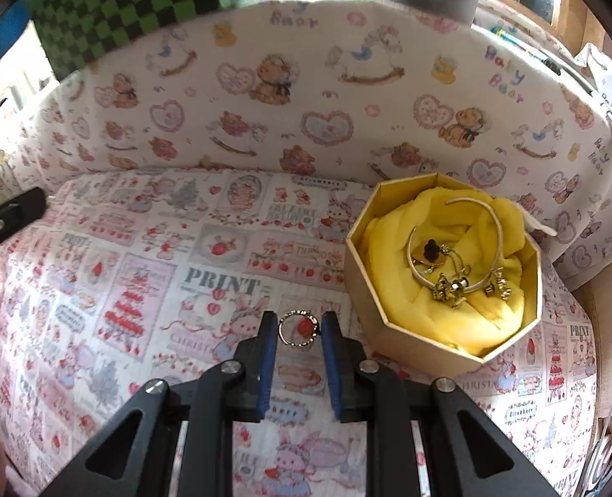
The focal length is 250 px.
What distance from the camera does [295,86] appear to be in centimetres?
13.9

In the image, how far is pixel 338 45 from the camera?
0.360 feet

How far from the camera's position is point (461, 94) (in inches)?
4.45

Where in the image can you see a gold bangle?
(500,245)

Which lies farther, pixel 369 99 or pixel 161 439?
pixel 369 99

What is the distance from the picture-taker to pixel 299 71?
0.424 ft

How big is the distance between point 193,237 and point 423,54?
0.648ft

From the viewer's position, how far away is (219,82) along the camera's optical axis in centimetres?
14.0

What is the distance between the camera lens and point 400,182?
0.498 feet

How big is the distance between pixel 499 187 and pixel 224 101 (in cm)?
22.9

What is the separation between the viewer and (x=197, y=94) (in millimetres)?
149

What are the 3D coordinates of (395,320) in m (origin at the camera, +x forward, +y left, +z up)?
(0.111, -0.042, -0.034)

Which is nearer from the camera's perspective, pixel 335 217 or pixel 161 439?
pixel 161 439

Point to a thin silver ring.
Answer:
(297, 330)

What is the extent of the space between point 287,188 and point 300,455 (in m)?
0.184

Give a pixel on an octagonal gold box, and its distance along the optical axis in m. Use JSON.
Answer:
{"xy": [409, 339], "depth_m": 0.097}

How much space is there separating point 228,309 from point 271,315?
0.157 ft

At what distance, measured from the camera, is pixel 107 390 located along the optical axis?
110mm

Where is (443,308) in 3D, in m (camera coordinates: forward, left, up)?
(0.123, -0.076, -0.033)

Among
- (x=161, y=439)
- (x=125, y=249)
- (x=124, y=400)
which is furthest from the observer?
(x=125, y=249)
